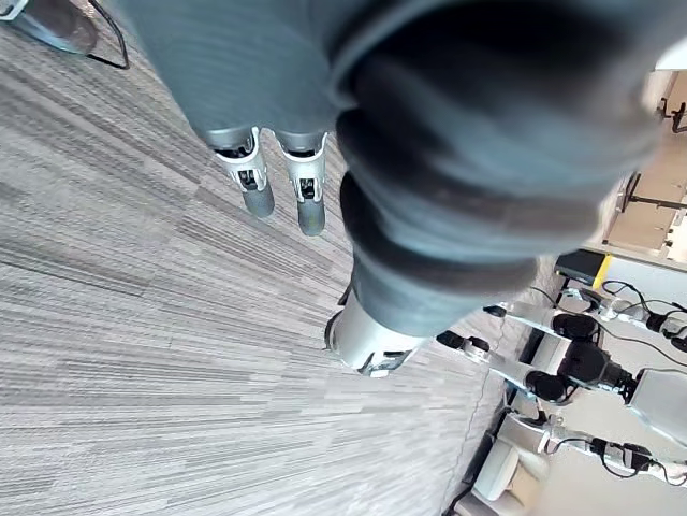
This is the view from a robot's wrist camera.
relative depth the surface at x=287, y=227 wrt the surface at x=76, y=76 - 36.0 cm.
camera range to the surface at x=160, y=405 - 75.0 cm.
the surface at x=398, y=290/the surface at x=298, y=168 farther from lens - The surface at x=298, y=168.
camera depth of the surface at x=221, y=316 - 78.1 cm.
